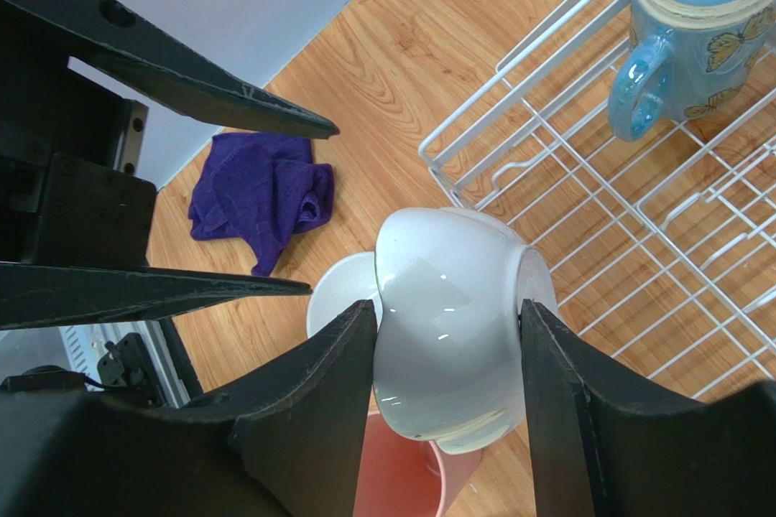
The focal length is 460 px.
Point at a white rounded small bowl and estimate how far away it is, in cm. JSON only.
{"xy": [460, 271], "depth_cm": 14.2}
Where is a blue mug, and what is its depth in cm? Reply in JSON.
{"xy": [696, 38], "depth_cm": 26.4}
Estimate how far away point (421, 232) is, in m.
0.148
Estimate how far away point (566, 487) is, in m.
0.078
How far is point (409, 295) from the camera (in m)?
0.140
